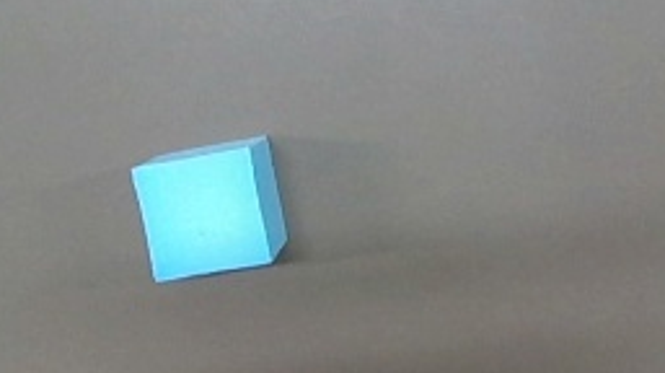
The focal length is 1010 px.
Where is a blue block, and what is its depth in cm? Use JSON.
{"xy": [213, 218], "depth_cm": 49.5}
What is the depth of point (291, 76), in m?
0.55
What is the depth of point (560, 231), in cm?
55.8
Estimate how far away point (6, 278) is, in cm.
56.9
